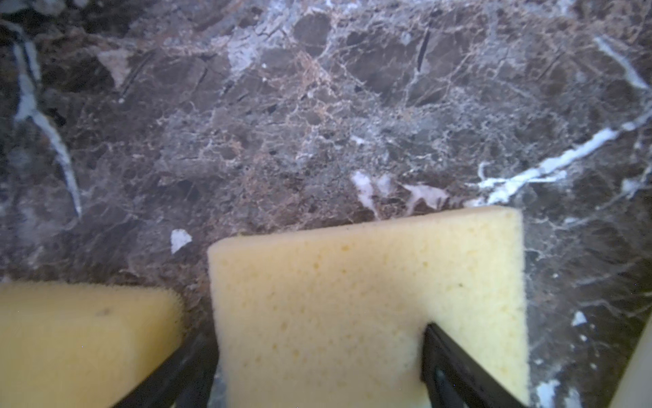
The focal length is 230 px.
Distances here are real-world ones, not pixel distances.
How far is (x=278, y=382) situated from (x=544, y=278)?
0.411ft

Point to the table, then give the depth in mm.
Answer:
[318,123], 100 mm

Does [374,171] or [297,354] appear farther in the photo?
[374,171]

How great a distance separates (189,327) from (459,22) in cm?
17.4

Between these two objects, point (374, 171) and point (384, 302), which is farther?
point (374, 171)

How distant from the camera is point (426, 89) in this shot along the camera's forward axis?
100 mm

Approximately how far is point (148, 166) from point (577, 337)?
0.688 feet

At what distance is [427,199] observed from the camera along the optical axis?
103 millimetres

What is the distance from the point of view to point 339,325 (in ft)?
0.263

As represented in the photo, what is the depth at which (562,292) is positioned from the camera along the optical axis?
0.107 metres

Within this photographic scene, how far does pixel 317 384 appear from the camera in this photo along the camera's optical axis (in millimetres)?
81

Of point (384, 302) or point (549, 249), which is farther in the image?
point (549, 249)

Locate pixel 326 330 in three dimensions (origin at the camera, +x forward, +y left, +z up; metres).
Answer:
(0.080, -0.003, -0.042)

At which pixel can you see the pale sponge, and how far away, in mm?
(366, 290), 80 mm

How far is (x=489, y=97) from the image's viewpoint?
0.101m

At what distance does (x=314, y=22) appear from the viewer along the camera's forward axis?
98 millimetres

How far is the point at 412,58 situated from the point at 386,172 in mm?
47

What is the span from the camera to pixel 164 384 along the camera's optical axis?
6.3cm

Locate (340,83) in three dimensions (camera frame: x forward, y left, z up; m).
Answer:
(0.099, -0.010, 0.049)
